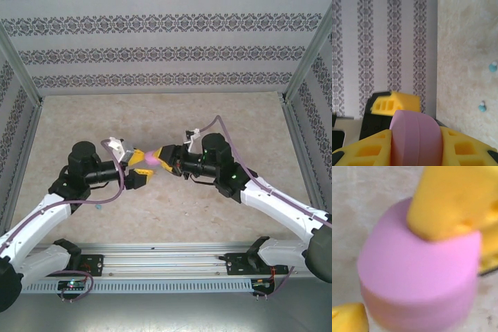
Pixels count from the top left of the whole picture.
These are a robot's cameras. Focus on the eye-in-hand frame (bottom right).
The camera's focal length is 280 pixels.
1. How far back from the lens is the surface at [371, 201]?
58.3 cm
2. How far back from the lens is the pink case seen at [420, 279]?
8.9 cm
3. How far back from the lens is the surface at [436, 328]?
9.4 cm
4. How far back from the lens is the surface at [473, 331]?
38.6 cm
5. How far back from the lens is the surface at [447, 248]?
9.4 cm
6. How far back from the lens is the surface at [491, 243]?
12.2 cm
